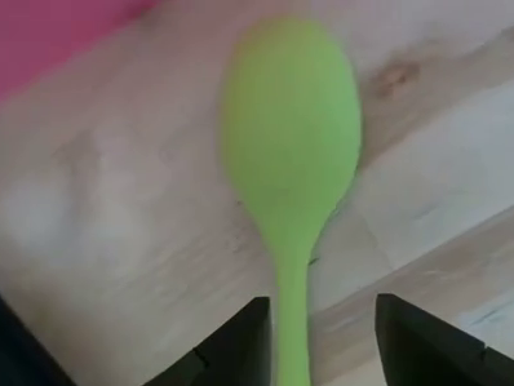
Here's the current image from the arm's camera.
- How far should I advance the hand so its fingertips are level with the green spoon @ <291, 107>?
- 3.5 cm
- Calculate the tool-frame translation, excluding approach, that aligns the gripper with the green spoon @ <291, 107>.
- 0.7 cm left, then 4.9 cm up
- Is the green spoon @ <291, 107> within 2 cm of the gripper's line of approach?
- nope
